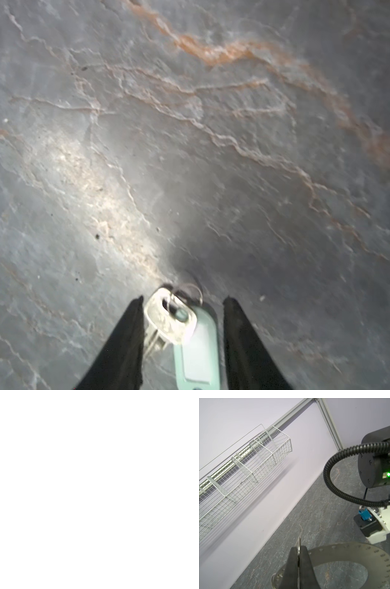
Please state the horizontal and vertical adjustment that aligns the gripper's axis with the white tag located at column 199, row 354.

Needs 9 mm to the right and 43 mm down to point at the white tag located at column 199, row 354.

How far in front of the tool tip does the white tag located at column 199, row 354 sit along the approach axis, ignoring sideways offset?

Still 10 mm.

